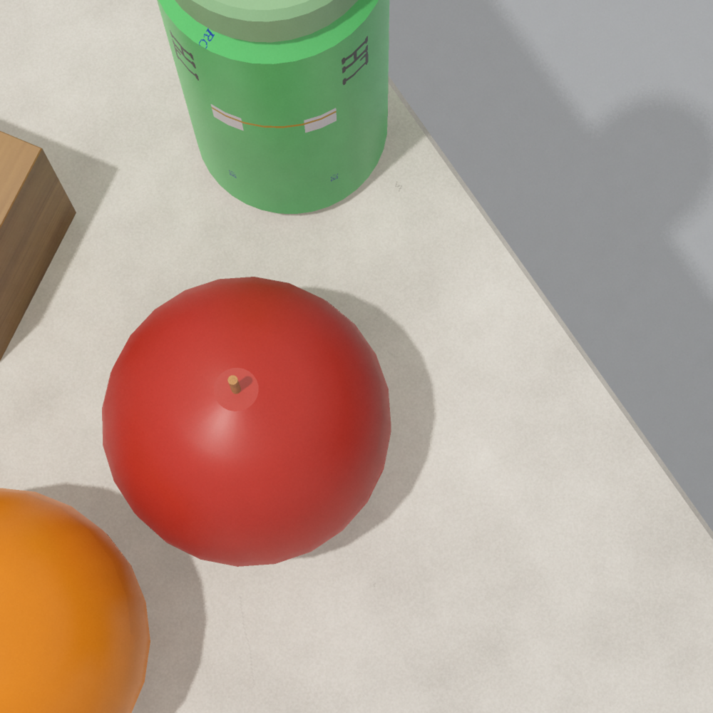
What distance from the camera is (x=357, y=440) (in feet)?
1.395

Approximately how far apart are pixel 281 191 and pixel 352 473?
0.100 meters

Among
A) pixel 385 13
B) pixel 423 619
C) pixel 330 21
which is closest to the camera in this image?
pixel 330 21

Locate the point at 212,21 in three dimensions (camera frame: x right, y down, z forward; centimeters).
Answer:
(-3.5, -8.1, 38.6)

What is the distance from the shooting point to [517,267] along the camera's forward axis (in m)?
0.502

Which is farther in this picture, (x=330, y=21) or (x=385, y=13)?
(x=385, y=13)

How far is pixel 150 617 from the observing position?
47.5cm

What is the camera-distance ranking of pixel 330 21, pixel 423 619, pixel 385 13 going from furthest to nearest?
1. pixel 423 619
2. pixel 385 13
3. pixel 330 21

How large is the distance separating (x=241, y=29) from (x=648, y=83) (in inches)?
33.74

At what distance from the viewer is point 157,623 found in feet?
1.556

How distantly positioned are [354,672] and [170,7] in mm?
200

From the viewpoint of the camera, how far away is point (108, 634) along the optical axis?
0.412 meters

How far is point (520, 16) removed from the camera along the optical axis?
1211mm

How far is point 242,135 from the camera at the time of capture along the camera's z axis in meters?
0.445

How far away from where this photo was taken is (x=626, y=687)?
468 millimetres

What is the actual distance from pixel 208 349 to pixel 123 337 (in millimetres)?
85

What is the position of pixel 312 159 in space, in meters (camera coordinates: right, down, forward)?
(-0.013, -0.057, 0.460)

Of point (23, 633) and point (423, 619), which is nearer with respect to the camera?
point (23, 633)

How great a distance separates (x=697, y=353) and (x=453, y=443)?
0.689 m

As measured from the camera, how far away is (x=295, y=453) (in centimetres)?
41.5

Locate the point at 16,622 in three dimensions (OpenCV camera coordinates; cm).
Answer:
(-8.6, 6.7, 39.9)

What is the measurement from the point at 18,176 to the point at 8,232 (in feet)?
0.055

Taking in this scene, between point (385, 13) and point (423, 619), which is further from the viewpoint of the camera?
point (423, 619)
